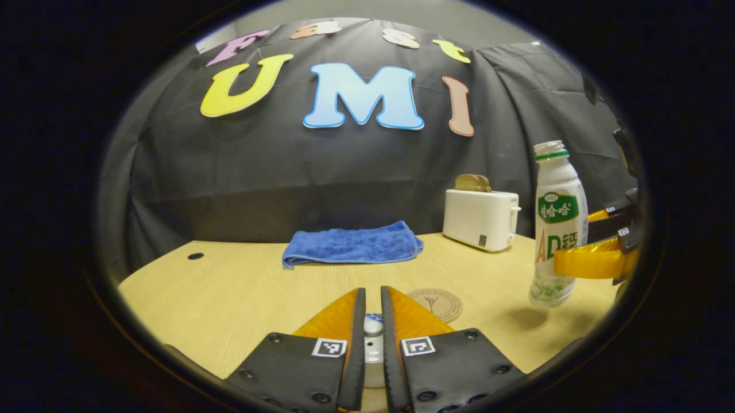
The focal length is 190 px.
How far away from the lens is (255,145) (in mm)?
459

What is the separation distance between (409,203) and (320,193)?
0.285 meters

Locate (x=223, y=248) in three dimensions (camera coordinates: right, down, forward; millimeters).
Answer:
(-478, 147, 446)

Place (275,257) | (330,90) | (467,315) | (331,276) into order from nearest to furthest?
1. (467,315)
2. (331,276)
3. (275,257)
4. (330,90)

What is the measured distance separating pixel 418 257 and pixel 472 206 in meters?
0.218

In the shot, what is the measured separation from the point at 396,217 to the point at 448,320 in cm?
42.5

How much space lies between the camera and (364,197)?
55.4 cm

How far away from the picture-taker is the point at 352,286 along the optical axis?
0.315 meters

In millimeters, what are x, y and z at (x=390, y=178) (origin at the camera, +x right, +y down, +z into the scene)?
(71, -108, 555)

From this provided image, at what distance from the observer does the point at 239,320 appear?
0.170 meters

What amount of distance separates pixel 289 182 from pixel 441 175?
1.627 ft

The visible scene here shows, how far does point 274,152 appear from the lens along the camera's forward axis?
1.564ft

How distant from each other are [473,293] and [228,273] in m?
0.514

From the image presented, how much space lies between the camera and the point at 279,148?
0.478m

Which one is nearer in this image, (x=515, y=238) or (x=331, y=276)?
(x=331, y=276)

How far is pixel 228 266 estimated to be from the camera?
13.44 inches

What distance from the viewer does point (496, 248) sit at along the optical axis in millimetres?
384

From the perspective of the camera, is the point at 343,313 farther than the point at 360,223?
No

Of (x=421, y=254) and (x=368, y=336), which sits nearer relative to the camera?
(x=368, y=336)

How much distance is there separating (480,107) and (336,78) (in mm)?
613

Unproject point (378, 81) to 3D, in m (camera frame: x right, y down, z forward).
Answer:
(0.036, -0.510, 0.494)

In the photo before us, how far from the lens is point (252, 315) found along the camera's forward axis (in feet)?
0.633

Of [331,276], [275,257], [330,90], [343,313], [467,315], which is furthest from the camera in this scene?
[330,90]
